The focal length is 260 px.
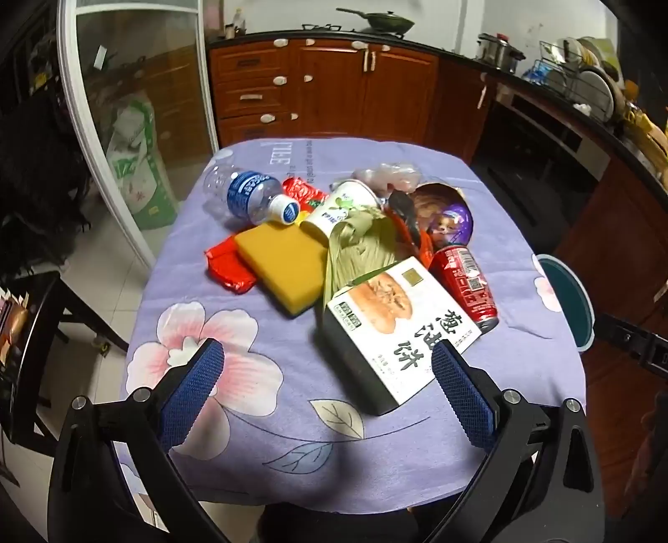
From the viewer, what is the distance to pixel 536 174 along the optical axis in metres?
0.59

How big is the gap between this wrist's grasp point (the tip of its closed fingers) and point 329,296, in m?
0.09

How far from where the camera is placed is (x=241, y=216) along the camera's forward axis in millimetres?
290

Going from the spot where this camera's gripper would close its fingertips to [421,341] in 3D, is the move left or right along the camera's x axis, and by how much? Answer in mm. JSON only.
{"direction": "right", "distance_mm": 63}

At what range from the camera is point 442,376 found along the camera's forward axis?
0.316 feet

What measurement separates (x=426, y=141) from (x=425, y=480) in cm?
165.7

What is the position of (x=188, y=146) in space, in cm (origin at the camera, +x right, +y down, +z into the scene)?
(-84.5, -76.7, 127.3)

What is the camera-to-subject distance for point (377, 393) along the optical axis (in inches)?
6.47

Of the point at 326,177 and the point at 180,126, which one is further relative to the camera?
the point at 180,126

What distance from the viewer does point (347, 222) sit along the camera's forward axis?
227 mm

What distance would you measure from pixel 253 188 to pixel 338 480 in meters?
0.29

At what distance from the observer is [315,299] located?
23.3 centimetres

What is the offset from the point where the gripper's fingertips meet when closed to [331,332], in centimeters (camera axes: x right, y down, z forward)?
(0.4, 1.3, 6.8)

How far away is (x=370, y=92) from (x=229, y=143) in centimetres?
88.2

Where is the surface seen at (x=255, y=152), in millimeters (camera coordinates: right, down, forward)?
(-155, -259, 503)

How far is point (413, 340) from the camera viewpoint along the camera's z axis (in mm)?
160

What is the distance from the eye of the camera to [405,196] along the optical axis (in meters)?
0.23

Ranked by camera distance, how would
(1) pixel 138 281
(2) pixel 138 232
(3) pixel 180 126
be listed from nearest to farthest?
(2) pixel 138 232, (1) pixel 138 281, (3) pixel 180 126

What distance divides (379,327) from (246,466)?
0.15m

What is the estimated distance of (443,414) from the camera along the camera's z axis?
18.3cm

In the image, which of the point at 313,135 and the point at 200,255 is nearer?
the point at 200,255

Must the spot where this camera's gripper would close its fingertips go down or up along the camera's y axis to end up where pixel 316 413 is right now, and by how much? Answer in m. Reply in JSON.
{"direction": "down", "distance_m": 0.079}

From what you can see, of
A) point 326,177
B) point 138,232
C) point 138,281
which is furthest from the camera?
point 138,281

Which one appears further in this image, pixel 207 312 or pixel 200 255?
pixel 200 255

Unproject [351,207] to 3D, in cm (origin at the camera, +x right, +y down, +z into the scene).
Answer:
(2.6, -6.7, 26.1)

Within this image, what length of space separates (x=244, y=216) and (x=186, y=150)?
1.44 meters

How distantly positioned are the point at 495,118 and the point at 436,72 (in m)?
0.60
